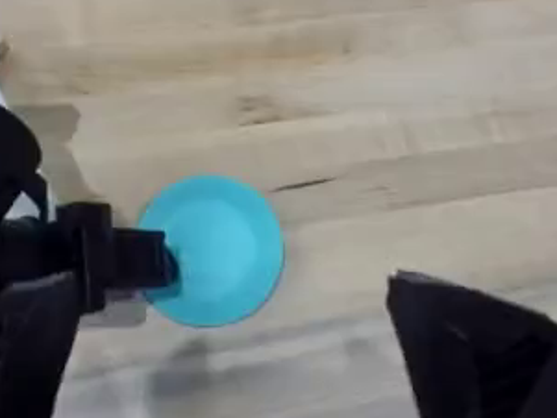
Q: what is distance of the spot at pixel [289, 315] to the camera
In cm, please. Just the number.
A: 52
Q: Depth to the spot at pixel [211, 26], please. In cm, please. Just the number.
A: 59
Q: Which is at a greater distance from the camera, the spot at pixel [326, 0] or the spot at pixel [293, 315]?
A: spot at pixel [326, 0]
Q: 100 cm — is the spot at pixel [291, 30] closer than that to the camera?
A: Yes
